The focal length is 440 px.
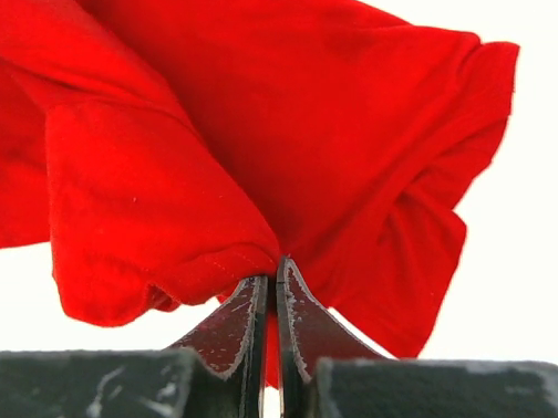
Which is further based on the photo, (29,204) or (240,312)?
(29,204)

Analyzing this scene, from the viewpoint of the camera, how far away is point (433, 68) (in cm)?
26.5

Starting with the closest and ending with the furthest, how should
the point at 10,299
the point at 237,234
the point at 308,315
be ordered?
the point at 308,315 → the point at 237,234 → the point at 10,299

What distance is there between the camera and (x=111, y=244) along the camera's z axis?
0.601 feet

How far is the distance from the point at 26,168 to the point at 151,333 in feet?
0.459

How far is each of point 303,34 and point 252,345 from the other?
0.784 feet

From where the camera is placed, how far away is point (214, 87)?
0.275m

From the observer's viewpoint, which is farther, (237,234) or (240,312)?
(237,234)

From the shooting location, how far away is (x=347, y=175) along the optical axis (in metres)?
0.263

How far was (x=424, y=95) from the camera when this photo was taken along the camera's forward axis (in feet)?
0.870

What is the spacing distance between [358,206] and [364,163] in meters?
0.027

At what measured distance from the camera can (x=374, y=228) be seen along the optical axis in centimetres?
26.0

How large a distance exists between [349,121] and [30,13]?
17.9 cm

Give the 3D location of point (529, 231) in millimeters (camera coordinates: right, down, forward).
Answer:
(180, 16, 307)

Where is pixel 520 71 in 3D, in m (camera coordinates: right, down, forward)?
(0.174, -0.099, 0.307)

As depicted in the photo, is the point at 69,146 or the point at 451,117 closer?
the point at 69,146

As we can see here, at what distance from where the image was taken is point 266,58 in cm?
27.5

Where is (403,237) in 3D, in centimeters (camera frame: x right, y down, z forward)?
(7.6, 1.7, 26.4)

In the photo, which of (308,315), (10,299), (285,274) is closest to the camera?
(308,315)

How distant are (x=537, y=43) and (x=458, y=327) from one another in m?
0.213

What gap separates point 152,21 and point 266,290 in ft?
0.758

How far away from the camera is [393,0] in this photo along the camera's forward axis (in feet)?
1.003

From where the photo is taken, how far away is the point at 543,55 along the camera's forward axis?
30.7 cm
